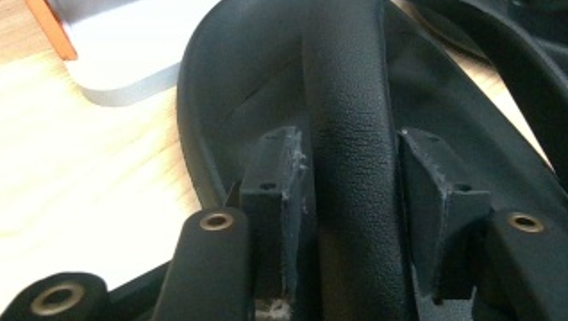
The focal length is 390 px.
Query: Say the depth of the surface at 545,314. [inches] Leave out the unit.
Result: 2.0
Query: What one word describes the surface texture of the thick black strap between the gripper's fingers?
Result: Grainy
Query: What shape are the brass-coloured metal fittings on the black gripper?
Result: Round rings
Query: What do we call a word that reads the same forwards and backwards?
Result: A word that reads the same both ways is called a palindrome.
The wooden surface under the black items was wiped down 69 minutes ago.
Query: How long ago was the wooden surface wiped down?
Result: It was wiped down 69 minutes ago.
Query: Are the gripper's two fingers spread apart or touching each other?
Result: Spread apart
